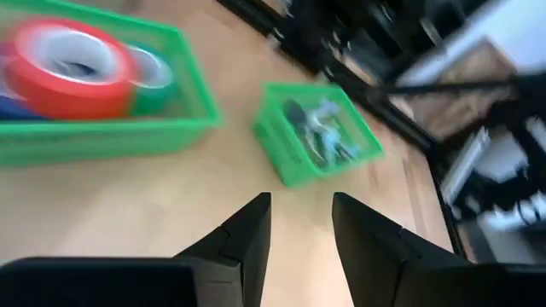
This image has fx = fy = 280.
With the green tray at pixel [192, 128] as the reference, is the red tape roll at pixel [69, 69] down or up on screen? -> Up
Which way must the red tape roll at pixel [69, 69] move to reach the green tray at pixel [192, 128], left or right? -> Right
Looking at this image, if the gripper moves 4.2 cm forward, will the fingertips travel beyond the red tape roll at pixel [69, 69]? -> No
